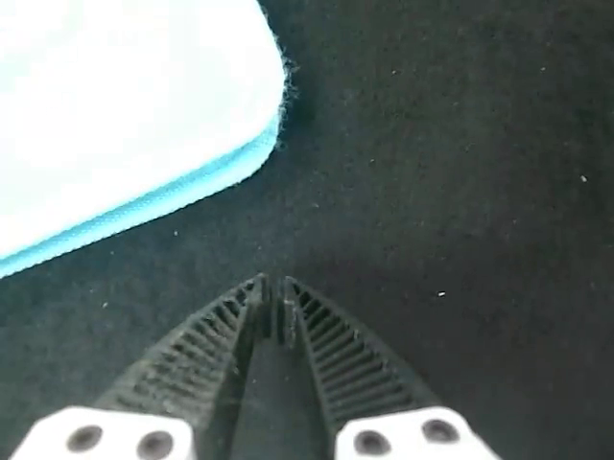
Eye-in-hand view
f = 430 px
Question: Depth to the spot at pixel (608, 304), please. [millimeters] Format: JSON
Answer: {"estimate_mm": 145}

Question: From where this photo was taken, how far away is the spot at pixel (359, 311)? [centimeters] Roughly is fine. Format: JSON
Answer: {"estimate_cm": 15}

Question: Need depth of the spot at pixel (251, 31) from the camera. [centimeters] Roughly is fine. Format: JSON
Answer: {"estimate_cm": 14}

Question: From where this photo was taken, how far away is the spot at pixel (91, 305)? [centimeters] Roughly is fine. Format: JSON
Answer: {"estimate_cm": 15}

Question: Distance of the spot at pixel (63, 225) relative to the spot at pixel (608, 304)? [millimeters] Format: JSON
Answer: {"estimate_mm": 181}

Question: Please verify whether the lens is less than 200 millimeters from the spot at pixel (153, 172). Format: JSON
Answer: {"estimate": true}

